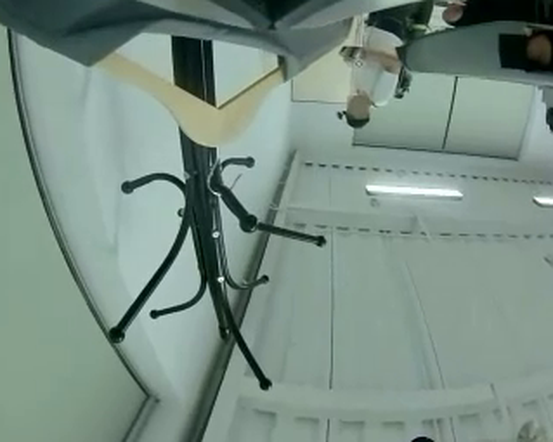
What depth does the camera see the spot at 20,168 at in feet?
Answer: 1.4 ft
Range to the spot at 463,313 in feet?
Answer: 6.2 ft
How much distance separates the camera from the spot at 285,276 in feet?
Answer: 7.5 ft
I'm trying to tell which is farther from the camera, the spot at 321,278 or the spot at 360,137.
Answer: the spot at 360,137
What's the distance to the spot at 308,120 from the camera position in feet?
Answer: 12.7 ft
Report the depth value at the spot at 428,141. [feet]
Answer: 13.3 ft
